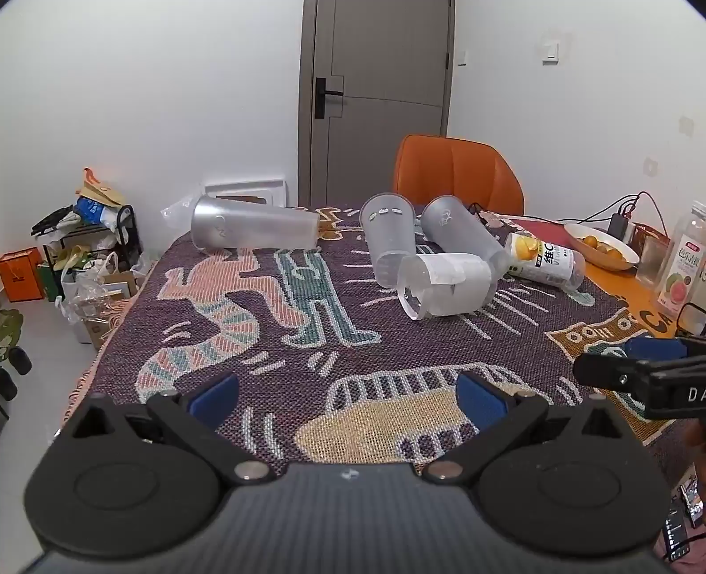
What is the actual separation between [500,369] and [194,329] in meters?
0.309

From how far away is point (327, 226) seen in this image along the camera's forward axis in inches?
22.42

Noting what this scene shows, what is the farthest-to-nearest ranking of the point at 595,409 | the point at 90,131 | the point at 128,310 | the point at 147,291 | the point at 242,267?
the point at 90,131 → the point at 242,267 → the point at 147,291 → the point at 128,310 → the point at 595,409

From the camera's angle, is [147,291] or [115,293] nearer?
[147,291]

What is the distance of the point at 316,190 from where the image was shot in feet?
5.957

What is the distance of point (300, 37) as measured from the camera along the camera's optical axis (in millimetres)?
1358

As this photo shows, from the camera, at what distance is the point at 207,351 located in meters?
0.286

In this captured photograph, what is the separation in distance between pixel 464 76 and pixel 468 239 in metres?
1.616

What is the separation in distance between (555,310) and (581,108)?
3.256 ft

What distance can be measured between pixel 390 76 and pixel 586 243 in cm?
149.4

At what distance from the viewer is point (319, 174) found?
69.78 inches

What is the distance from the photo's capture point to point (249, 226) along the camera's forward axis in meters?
0.450

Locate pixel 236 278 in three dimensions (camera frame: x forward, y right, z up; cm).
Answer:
(39.6, -14.6, 1.1)

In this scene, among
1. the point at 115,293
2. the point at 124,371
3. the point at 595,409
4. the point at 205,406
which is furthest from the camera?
the point at 115,293

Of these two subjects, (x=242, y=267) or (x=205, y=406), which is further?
(x=242, y=267)

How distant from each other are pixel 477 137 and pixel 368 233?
1.441 meters

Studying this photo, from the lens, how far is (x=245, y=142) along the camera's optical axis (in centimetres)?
159.4

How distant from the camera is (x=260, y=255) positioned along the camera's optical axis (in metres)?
0.465

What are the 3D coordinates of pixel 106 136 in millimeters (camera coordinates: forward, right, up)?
(1318, -1375, 854)

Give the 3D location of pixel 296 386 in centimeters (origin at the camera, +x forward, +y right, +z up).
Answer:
(26.1, -4.7, -8.2)

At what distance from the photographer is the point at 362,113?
165.1 cm

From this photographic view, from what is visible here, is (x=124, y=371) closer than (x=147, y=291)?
Yes

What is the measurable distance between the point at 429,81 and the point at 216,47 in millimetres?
1207
